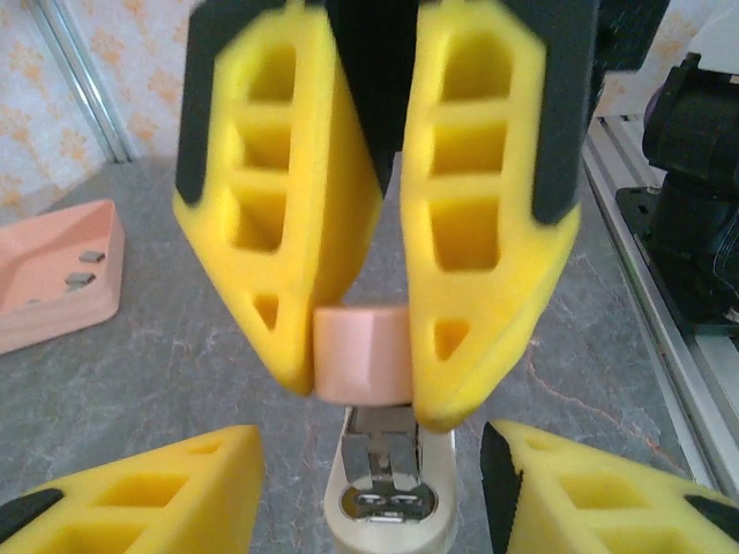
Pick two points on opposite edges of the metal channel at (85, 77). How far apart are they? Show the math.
Physical size ≈ 4.4 cm
Opposite edges: (69, 86), (95, 73)
Size in pixels = √((95 - 69)² + (86 - 73)²) = 29 px
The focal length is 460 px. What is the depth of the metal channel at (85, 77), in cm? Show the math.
Distance = focal length × physical size / size in pixels = 460 × 4.4 / 29 = 69.8 cm
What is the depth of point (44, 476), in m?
0.296
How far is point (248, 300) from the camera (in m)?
0.074
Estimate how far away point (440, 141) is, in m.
0.070
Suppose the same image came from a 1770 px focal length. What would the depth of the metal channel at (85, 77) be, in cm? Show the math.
Distance = focal length × physical size / size in pixels = 1770 × 4.4 / 29 = 268.6 cm
